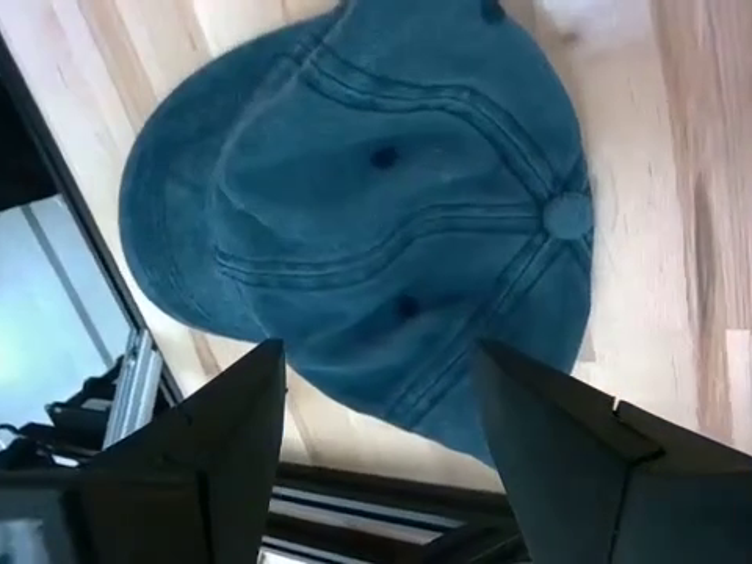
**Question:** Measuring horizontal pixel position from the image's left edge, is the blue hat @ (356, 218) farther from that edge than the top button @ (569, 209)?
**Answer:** no

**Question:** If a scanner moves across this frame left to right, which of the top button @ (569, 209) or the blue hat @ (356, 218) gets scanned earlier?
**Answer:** the blue hat

